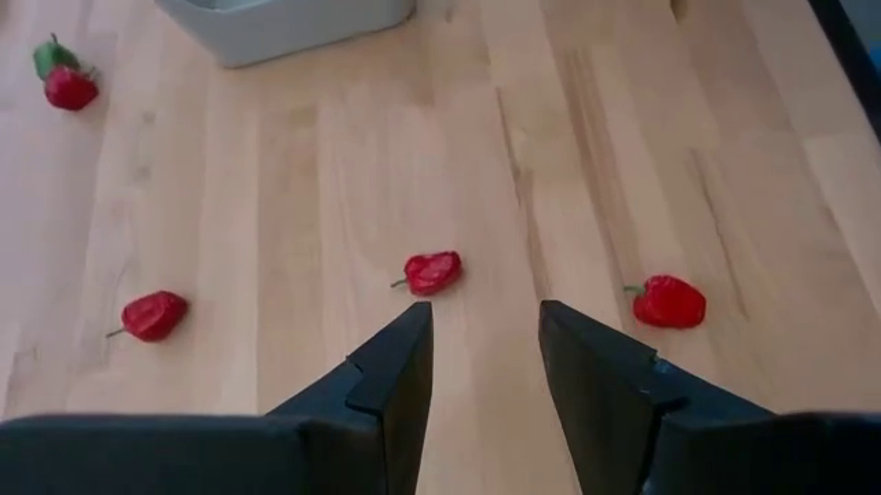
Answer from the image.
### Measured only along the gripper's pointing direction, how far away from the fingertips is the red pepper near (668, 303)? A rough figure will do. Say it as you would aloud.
Thirteen centimetres.

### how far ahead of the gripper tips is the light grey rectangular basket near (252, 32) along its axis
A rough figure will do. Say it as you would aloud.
Twenty-eight centimetres.

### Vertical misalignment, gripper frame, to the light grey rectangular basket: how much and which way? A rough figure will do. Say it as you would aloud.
Ten centimetres up.

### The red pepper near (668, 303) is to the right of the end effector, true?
Yes.

